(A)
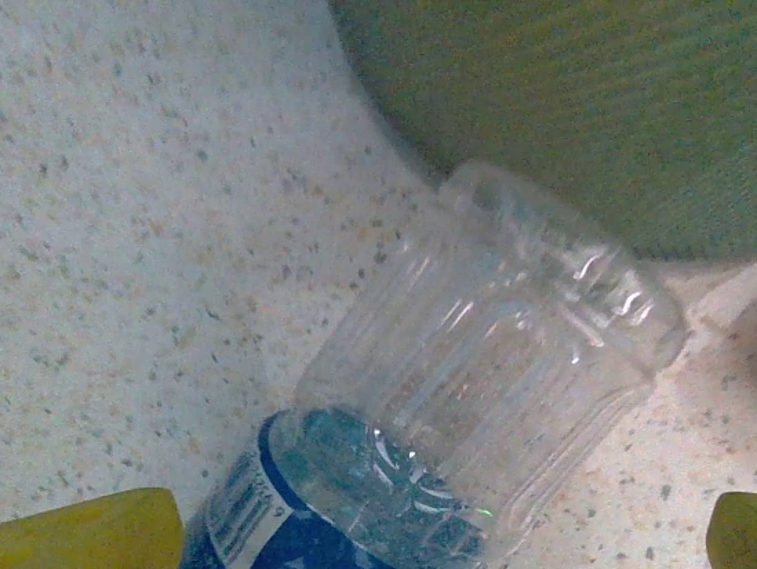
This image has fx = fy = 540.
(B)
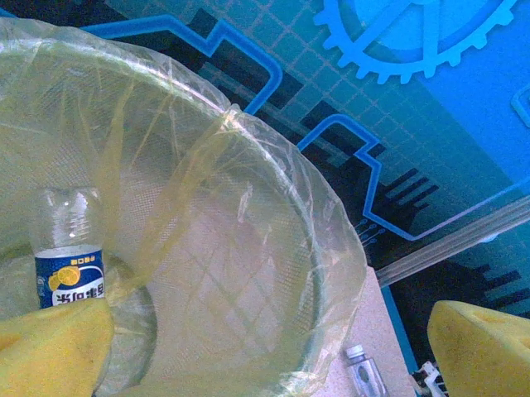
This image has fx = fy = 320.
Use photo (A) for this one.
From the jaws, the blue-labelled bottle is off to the right as seen in the photo.
